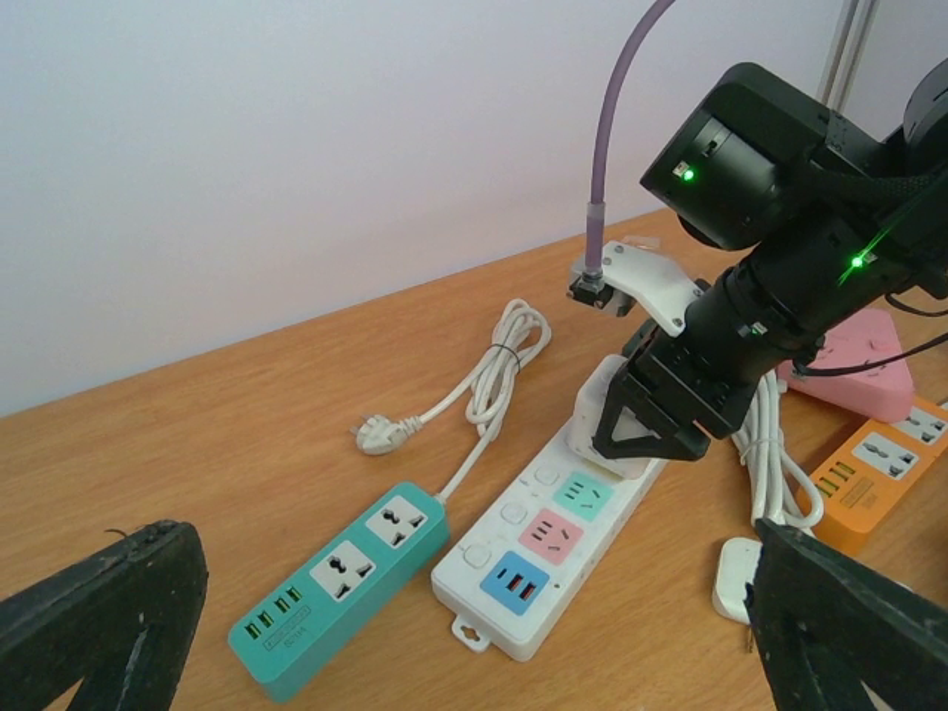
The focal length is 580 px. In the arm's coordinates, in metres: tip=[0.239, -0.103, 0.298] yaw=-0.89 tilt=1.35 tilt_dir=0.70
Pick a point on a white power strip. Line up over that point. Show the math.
White power strip: at (541, 548)
Spot straight below the gripper: below the image
Error right in the image ~ 0.024 m
Error up in the image ~ 0.168 m
Image right, in the arm's axes = (cos(yaw), sin(yaw)) = (cos(-0.89), sin(-0.89)) = (0.629, -0.777)
Image up, in the arm's axes = (-sin(yaw), cos(yaw)) = (0.777, 0.629)
Move = error right * image right + error up * image up = 0.024 * (0.629, -0.777) + 0.168 * (0.777, 0.629) = (0.146, 0.087) m
Goal = tip + move = (0.239, -0.103) + (0.146, 0.087) = (0.385, -0.016) m
Distance to move = sqrt(0.146**2 + 0.087**2) = 0.170 m
Lined up before the move (within 0.02 m)? 0.170 >= 0.02, so no
